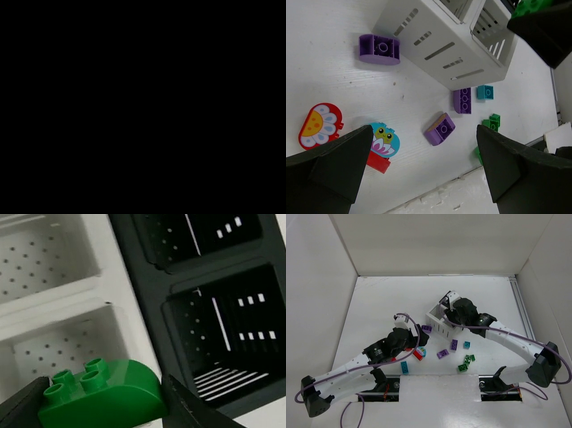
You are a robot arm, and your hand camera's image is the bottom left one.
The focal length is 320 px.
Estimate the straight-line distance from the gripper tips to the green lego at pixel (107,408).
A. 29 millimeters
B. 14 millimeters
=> A
